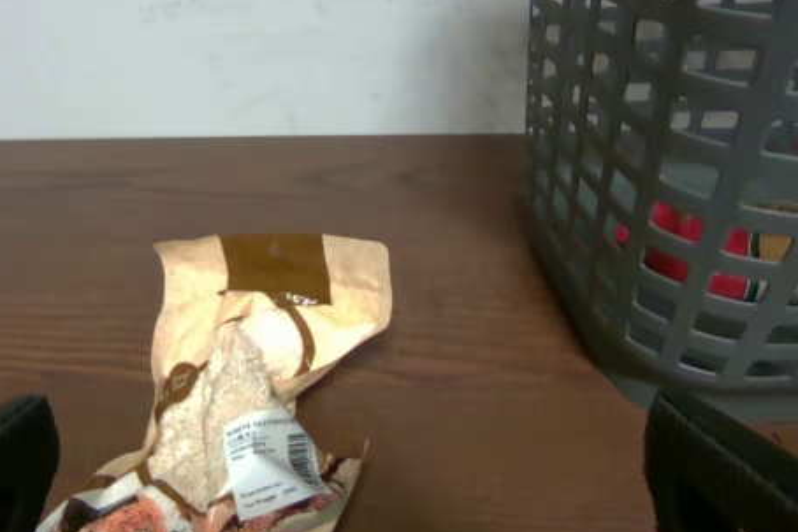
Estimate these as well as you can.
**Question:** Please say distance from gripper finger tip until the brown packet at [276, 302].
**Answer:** 23.8 cm

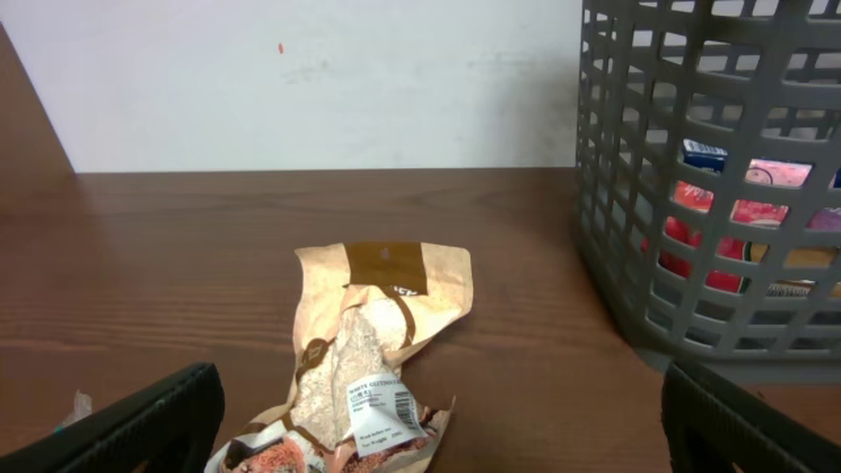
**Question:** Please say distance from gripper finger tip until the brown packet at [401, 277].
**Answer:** 24.3 cm

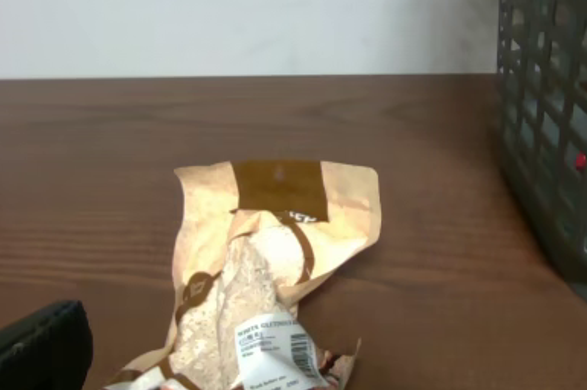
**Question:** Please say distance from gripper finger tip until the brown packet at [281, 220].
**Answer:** 23.8 cm

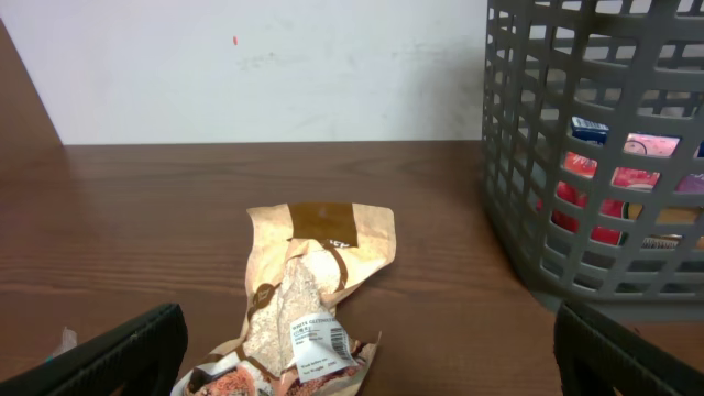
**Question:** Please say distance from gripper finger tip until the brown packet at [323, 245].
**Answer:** 23.8 cm

